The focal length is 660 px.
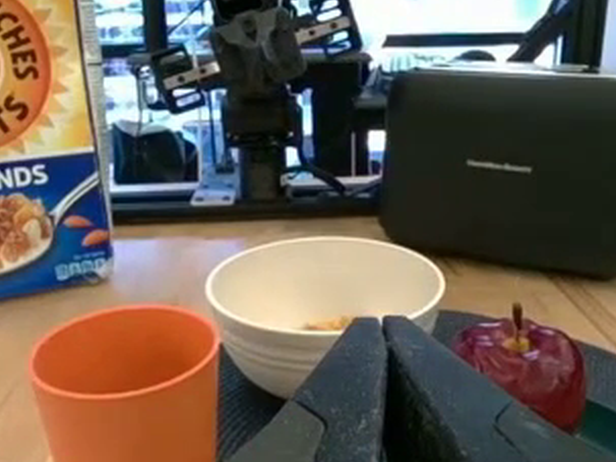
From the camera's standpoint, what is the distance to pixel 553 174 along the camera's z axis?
0.56 m

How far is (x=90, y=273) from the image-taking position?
1.982 feet

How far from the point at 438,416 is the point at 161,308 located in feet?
0.85

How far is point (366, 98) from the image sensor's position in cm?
120.3

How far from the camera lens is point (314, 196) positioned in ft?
2.59

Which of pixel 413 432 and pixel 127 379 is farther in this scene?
pixel 127 379

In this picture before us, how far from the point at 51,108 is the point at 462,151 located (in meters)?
0.36

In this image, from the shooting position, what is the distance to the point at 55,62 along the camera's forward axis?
0.56m

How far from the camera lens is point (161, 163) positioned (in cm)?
319.6

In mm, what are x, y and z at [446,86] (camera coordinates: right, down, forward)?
(125, -130, 591)

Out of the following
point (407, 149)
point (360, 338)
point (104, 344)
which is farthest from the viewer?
point (407, 149)

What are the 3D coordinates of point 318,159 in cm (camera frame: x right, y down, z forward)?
(2.0, -13.5, 124.6)

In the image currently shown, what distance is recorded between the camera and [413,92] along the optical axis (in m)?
0.61

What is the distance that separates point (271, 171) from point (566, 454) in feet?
2.34

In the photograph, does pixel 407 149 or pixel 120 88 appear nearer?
pixel 407 149

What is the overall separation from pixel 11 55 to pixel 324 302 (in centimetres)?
32.8

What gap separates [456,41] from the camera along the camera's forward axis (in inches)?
140.03

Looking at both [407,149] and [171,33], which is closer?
[407,149]

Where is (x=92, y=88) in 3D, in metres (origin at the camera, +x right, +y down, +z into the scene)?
(-0.189, -0.125, 0.577)

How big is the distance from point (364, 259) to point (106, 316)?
0.701 ft

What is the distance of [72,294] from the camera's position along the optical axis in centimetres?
59.0

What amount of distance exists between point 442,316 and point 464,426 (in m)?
0.46

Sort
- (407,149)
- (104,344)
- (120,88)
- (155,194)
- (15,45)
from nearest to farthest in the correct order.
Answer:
1. (104,344)
2. (15,45)
3. (407,149)
4. (155,194)
5. (120,88)
